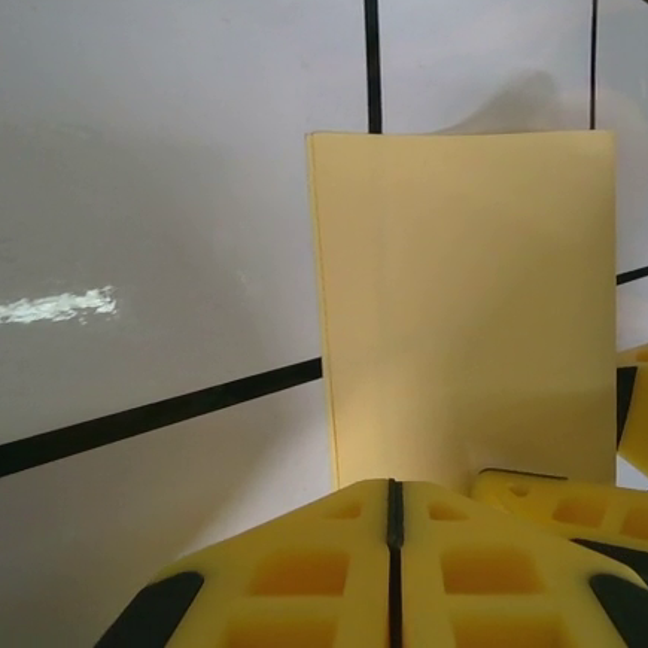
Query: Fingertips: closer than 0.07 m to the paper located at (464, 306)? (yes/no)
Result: yes
